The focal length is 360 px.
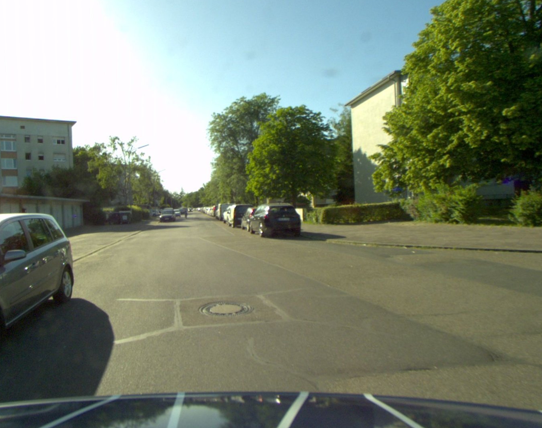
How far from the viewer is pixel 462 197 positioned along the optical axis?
19.8 metres

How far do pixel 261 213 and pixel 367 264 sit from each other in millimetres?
8317

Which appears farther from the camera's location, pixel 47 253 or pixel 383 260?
pixel 383 260

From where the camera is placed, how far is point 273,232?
1676 centimetres

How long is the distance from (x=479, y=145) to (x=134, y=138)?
55.1 meters

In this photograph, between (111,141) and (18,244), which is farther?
(111,141)

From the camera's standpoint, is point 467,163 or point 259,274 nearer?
point 259,274

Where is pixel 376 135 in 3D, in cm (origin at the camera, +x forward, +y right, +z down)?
(3856, 935, -753)

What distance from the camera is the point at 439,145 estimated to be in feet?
71.1

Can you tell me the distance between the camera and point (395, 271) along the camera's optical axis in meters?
9.02

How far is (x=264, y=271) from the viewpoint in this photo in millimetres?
8883

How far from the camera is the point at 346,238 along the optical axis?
625 inches

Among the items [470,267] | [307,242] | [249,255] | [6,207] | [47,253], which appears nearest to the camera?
[47,253]

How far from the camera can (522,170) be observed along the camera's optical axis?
66.9 feet

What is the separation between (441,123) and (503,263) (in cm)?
1783

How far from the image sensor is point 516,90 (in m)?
20.4

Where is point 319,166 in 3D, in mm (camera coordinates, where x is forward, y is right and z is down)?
(35183, 3768, -4296)

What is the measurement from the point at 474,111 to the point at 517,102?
1.58 m

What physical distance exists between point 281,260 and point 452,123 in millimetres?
15094

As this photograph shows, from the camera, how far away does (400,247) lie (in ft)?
42.3

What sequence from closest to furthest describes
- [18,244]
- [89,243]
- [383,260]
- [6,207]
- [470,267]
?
[18,244]
[470,267]
[383,260]
[89,243]
[6,207]

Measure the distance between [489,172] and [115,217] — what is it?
1233 inches

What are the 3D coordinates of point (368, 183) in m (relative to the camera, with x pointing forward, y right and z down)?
(40.60, 9.09, -3.10)
